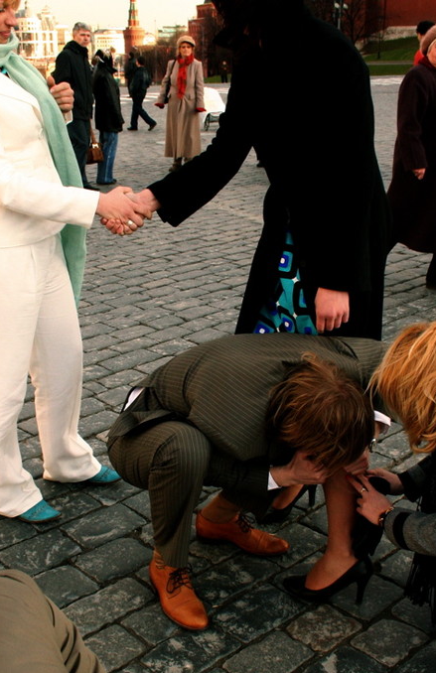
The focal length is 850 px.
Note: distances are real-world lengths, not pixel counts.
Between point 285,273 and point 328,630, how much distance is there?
4.02 ft

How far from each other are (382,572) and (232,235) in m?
5.99

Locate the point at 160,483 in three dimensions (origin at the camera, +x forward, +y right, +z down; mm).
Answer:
(2618, -179, 458)

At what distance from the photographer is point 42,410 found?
3.45m

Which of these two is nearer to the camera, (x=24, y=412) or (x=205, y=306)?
(x=24, y=412)

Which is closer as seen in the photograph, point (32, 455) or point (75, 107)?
point (32, 455)

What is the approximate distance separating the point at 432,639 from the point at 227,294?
13.4ft

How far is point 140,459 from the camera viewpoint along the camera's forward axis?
2.68m

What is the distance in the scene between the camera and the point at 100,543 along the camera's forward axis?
3.24 m

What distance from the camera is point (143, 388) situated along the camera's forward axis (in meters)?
2.87

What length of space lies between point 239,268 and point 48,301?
412 centimetres

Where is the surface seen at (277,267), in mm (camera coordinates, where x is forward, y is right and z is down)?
(3042, 212, -244)

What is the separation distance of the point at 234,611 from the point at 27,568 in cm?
80

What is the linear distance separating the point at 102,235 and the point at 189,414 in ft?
22.0

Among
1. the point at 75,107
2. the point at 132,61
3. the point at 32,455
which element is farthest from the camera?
the point at 132,61

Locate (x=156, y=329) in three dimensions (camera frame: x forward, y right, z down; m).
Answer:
(5.68, -0.41, -0.05)

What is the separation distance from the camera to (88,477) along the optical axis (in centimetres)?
367

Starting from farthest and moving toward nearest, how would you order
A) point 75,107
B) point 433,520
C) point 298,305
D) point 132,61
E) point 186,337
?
point 132,61 > point 75,107 > point 186,337 > point 298,305 > point 433,520

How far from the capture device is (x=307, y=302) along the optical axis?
301 centimetres

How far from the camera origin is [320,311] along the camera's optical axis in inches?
113

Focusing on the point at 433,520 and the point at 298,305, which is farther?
the point at 298,305

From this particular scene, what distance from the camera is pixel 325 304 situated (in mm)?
2855

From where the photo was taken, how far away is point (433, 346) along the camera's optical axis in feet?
7.59
